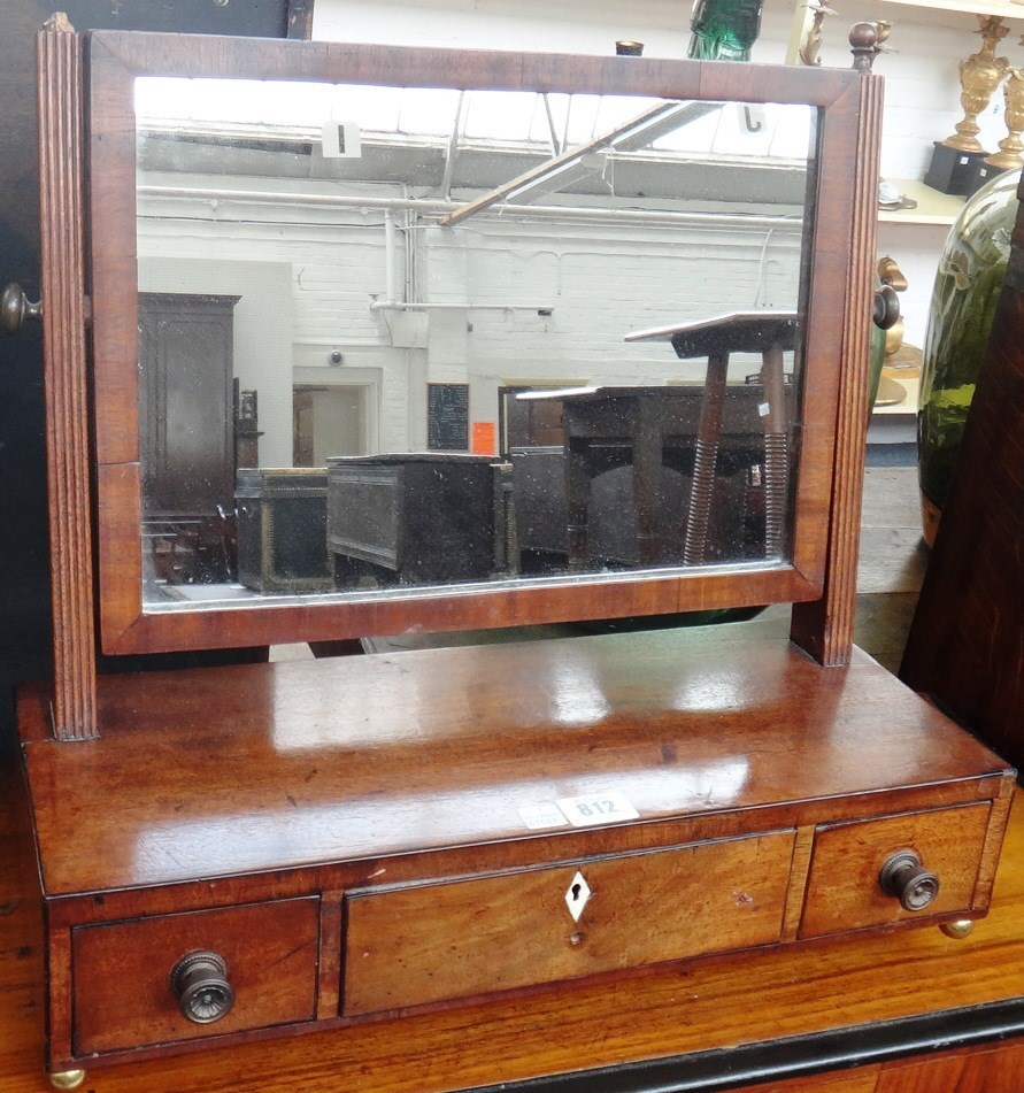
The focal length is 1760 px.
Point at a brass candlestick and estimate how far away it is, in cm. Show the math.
Location: (979, 83)
Endpoints: (961, 151), (996, 15)
Span in the image = √((996 − 961)² + (151 − 15)²) = 140 px
True span ≈ 23.9 cm
Depth = focal length × true span ÷ span in the image = 1760 × 23.9 ÷ 140 = 300.5 cm
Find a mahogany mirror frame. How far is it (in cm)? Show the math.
Location: (528, 600)
Endpoints: (97, 336), (867, 341)
Span in the image = √((867 − 97)² + (341 − 336)²) = 770 px
True span ≈ 43.5 cm
Depth = focal length × true span ÷ span in the image = 1760 × 43.5 ÷ 770 = 99.4 cm
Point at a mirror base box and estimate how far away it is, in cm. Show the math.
Location: (482, 828)
Endpoints: (47, 876), (1006, 766)
Span in the image = √((1006 − 47)² + (876 − 766)²) = 965 px
True span ≈ 50.8 cm
Depth = focal length × true span ÷ span in the image = 1760 × 50.8 ÷ 965 = 92.7 cm
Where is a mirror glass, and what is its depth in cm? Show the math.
Location: (462, 335)
Endpoints: (140, 353), (798, 321)
Span in the image = √((798 − 140)² + (353 − 321)²) = 659 px
True span ≈ 37.4 cm
Depth = focal length × true span ÷ span in the image = 1760 × 37.4 ÷ 659 = 99.9 cm
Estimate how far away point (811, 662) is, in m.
1.105
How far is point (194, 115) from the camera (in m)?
0.926
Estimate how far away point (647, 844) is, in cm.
90.7
